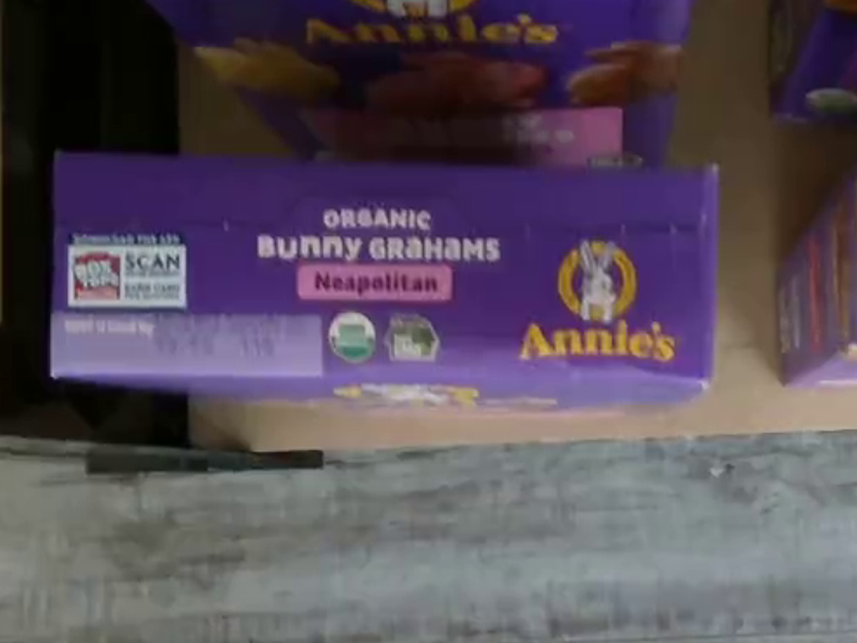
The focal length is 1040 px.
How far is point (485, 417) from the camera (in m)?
0.41
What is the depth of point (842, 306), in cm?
29.1
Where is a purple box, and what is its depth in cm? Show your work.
Location: (371, 284)
Edge pixels: (56, 275), (713, 290)
Size in the image = √((713 − 56)² + (290 − 275)²) = 657 px
True size ≈ 13.4 cm
Depth = focal length × true size ÷ size in the image = 1040 × 13.4 ÷ 657 = 21.2 cm
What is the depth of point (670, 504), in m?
0.48
